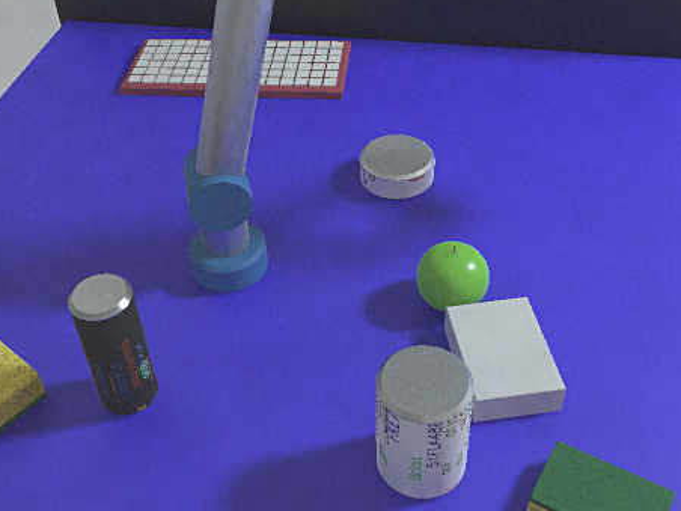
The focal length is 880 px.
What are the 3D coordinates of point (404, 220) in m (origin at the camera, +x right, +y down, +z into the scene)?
(0.070, -0.038, 0.968)

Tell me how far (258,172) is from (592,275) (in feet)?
1.30

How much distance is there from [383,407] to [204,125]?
0.31 metres

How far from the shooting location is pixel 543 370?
0.77 meters

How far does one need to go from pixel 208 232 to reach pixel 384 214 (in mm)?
213

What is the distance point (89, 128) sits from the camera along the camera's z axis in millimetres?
1118

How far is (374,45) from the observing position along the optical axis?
1241mm

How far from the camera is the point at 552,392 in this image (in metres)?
0.76

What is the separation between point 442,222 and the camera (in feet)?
3.16

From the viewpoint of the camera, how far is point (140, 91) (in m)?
1.16

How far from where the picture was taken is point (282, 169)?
104.2cm

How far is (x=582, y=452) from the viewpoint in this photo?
720 mm

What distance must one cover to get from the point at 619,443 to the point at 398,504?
0.20 metres

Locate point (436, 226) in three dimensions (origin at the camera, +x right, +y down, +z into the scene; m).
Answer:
(0.104, -0.031, 0.959)

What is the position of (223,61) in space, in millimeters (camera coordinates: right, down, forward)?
(-99, -165, 736)

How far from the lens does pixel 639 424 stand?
2.521 feet
